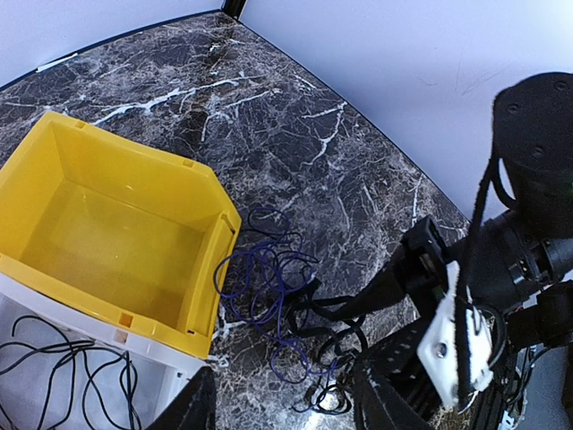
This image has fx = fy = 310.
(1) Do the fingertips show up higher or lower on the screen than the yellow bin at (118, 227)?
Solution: lower
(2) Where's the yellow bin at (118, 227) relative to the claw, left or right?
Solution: left
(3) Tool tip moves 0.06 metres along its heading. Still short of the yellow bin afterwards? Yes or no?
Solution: yes
